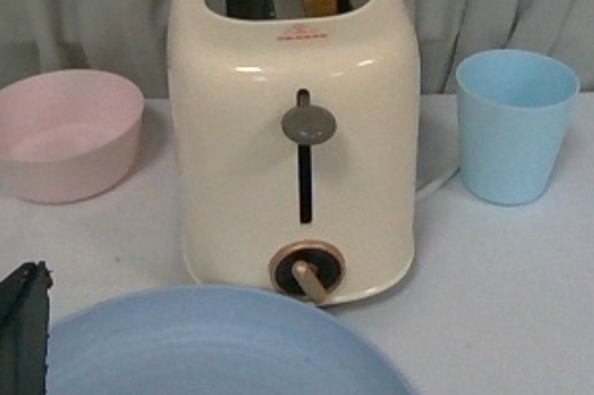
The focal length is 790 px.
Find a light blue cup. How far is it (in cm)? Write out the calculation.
Pixel: (514, 145)
Edge pixels: (518, 50), (518, 204)
Size in pixels = 204 − 50 = 154 px
Real size ≈ 10.3 cm
Depth = focal length × real size / size in pixels = 790 × 10.3 / 154 = 52.8 cm
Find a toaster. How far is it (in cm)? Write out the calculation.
Pixel: (295, 109)
Edge pixels: (172, 110), (417, 110)
Size in pixels = 417 − 172 = 245 px
Real size ≈ 12.0 cm
Depth = focal length × real size / size in pixels = 790 × 12.0 / 245 = 38.7 cm
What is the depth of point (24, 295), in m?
0.095
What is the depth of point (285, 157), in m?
0.374
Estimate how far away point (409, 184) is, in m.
0.410
